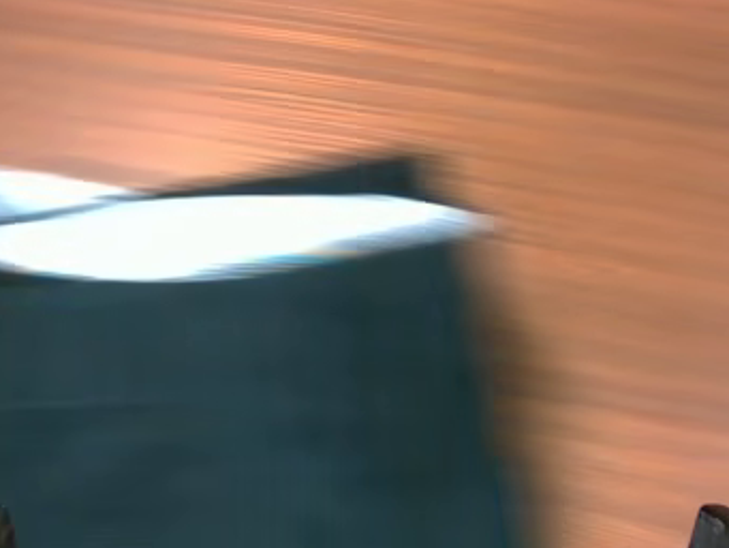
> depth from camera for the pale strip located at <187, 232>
31.9 cm
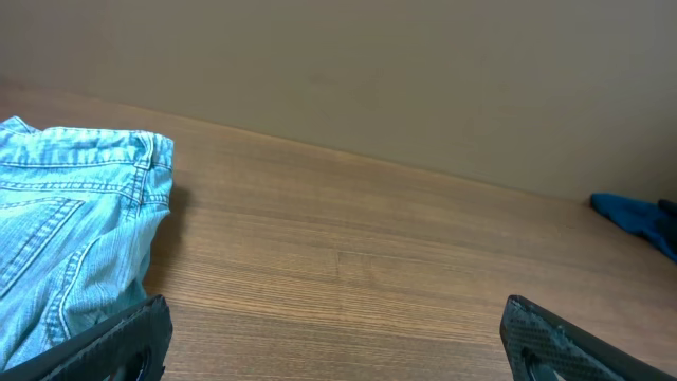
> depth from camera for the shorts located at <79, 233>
25.6 cm
